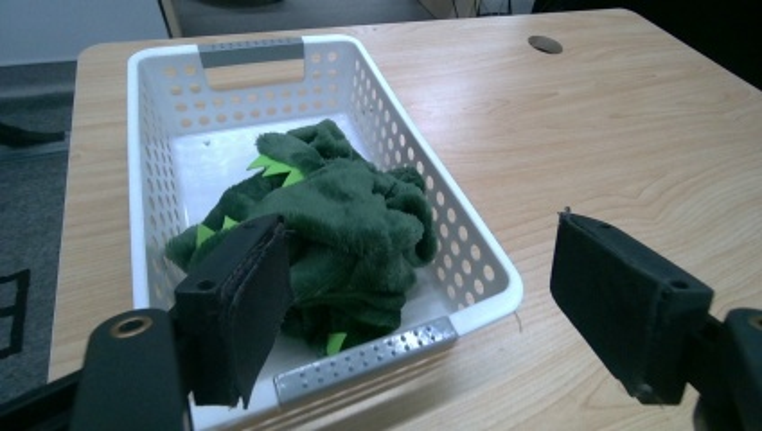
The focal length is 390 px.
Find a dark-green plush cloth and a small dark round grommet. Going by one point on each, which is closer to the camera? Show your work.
Dark-green plush cloth: at (356, 211), depth ≈ 18.7 cm
Small dark round grommet: at (543, 43), depth ≈ 52.8 cm
Depths: 18.7 < 52.8
Closer: dark-green plush cloth
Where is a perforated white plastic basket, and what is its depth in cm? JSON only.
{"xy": [196, 124], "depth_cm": 32.5}
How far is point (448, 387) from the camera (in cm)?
23.3
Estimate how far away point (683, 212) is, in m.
0.354
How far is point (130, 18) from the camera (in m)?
1.169
